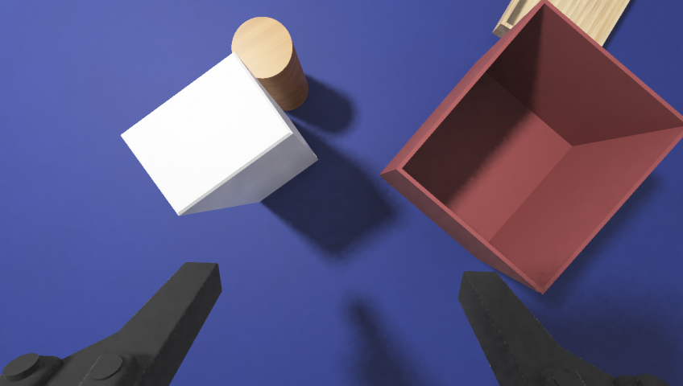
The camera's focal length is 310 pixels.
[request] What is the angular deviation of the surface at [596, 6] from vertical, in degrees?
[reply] 90 degrees
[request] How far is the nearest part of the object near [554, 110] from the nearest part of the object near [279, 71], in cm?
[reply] 6.0 centimeters
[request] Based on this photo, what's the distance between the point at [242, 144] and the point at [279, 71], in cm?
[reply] 4.9 centimeters
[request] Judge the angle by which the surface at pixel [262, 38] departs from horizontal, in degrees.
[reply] 0 degrees
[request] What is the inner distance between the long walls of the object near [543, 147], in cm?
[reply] 7.1 centimeters
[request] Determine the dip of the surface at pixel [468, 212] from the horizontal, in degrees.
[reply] 0 degrees
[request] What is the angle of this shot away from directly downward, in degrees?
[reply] 1 degree
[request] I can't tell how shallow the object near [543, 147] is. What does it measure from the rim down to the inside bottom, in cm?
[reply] 5.9 centimeters
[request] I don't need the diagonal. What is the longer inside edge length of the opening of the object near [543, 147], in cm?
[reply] 8.2 centimeters
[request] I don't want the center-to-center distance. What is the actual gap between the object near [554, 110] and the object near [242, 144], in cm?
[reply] 3.6 centimeters
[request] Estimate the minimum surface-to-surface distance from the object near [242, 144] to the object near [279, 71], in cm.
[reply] 0.4 centimeters
